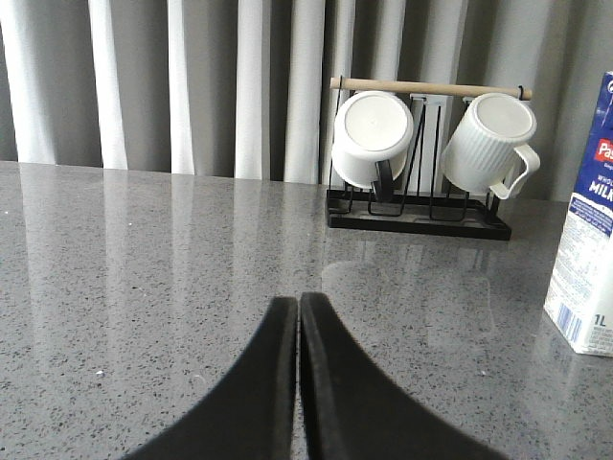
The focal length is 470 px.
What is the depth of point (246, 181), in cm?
75.7
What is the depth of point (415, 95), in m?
0.63
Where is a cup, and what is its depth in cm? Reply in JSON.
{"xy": [494, 129], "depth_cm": 51.4}
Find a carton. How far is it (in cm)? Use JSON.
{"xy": [579, 294], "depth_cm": 35.7}
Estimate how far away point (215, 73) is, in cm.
75.6
